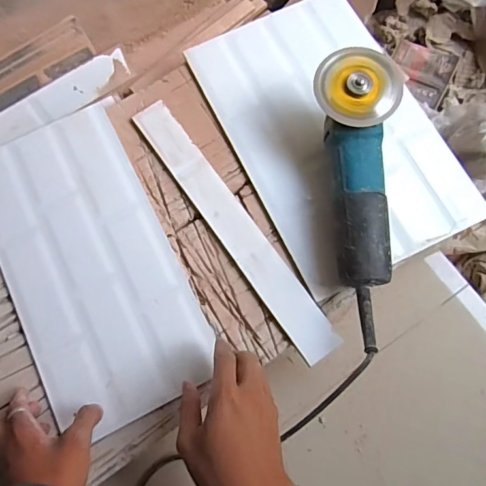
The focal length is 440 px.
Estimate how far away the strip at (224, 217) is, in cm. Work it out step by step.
Edges: (147, 106), (328, 355)
True size ≈ 38.7 cm
Apparent size = √((328 - 147)² + (355 - 106)²) = 308 px
Distance from the camera = focal length × true size / apparent size = 440 × 38.7 / 308 = 55.3 cm
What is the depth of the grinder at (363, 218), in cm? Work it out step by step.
Edges: (367, 48), (367, 353)
True size ≈ 34.8 cm
Apparent size = 353 - 48 = 305 px
Distance from the camera = focal length × true size / apparent size = 440 × 34.8 / 305 = 50.2 cm
